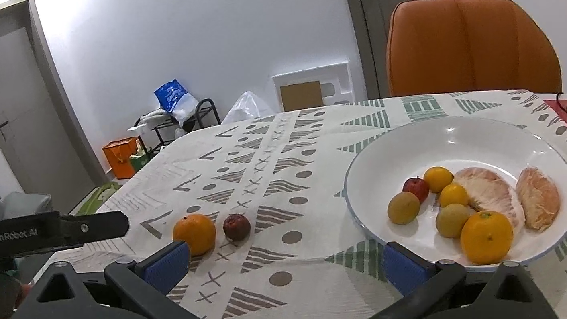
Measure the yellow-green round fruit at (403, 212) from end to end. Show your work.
Actual size ≈ 2.6 cm
Opposite edges: (403, 191), (403, 224)
Apparent size = 224 - 191 = 33 px
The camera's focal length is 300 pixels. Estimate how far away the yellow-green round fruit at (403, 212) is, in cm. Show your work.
Depth = focal length * actual size / apparent size = 300 * 2.6 / 33 = 23.6 cm
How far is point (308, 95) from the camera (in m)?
1.713
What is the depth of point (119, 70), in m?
2.012
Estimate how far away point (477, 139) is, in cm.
26.5
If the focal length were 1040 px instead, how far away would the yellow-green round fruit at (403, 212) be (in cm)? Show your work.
Depth = focal length * actual size / apparent size = 1040 * 2.6 / 33 = 81.9 cm
